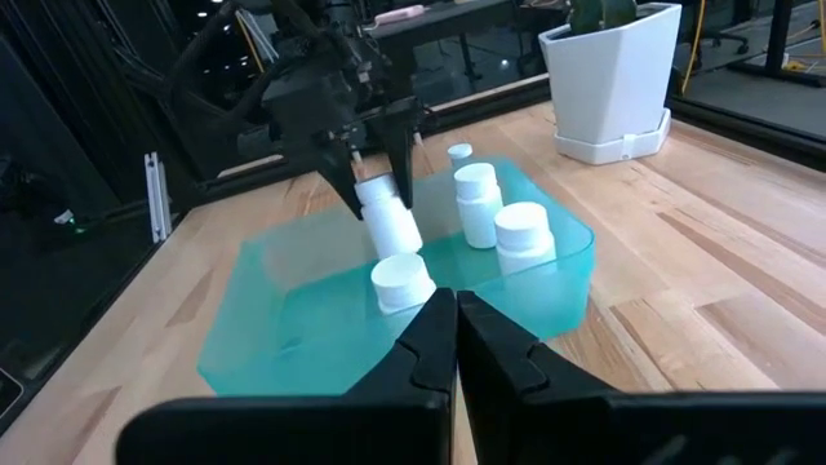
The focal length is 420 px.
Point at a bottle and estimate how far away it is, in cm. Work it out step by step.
Location: (391, 222)
Opposite edges: (367, 226), (406, 209)
Span in pixels = √((406 − 367)² + (226 − 209)²) = 43 px
Physical span ≈ 3.7 cm
Depth = focal length × physical span ÷ span in pixels = 420 × 3.7 ÷ 43 = 36.1 cm
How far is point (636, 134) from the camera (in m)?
0.463
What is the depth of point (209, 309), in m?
0.437
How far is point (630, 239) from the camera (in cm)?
35.5
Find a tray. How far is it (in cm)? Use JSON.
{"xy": [333, 336], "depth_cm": 24.8}
